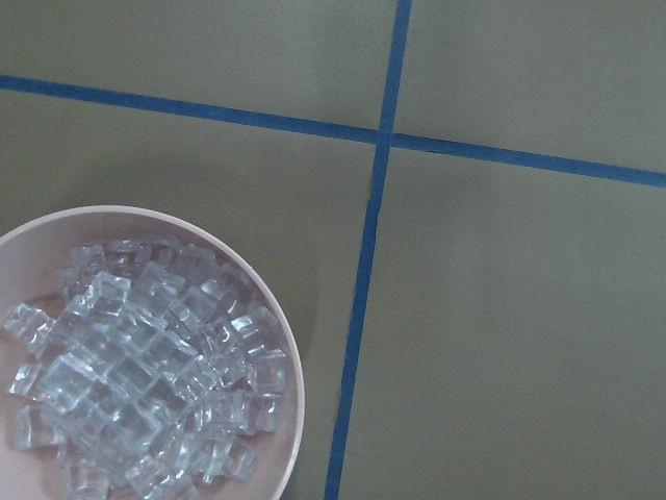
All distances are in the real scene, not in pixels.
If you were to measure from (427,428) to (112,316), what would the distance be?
0.741 ft

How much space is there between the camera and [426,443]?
13.62 inches

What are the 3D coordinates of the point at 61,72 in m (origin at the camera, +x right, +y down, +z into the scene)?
(-0.195, -0.126, 0.344)

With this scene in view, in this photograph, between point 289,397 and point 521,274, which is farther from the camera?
point 521,274

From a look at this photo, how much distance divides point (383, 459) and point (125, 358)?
191 mm

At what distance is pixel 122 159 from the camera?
0.34 meters

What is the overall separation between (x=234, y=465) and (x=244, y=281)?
11.2cm

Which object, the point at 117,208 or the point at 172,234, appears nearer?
the point at 117,208

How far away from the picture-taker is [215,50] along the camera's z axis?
1.130ft

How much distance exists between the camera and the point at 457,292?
34.6 cm

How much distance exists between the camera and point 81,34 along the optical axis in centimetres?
34.4

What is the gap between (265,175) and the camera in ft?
1.13

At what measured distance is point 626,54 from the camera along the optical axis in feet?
1.14

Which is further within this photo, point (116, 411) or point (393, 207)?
point (393, 207)

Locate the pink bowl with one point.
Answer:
(283, 344)

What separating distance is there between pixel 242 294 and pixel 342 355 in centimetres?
9.8

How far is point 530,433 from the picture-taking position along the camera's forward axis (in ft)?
1.14

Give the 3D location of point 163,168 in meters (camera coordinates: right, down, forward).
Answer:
(-0.122, -0.057, 0.344)
